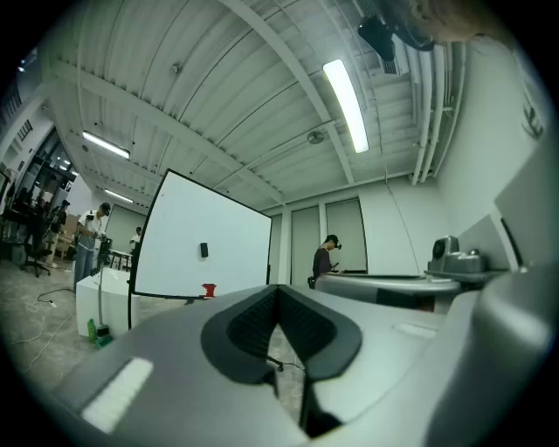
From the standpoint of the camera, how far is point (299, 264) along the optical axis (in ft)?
8.11

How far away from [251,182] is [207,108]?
1.26 m

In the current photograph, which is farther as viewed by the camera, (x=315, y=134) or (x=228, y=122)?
(x=228, y=122)

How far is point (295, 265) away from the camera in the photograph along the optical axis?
2.51 m

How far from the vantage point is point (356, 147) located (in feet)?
3.90

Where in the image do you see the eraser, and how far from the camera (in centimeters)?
(203,249), 79.0 centimeters

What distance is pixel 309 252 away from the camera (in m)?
2.41

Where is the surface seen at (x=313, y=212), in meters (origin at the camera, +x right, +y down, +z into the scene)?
(0.670, -0.210, 2.574)

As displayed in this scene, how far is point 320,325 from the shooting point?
0.06 m

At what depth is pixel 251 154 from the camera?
176.5 centimetres

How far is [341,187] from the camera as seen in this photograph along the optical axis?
2093 millimetres

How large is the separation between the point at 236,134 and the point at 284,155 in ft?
2.35

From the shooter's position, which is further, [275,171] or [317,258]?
[275,171]

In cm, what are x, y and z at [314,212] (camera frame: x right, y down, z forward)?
(68.6, -21.0, 256.7)

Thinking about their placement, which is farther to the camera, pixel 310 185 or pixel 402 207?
pixel 310 185

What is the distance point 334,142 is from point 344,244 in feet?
5.17

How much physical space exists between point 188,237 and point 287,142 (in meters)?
1.34

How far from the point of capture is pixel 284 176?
86.85 inches
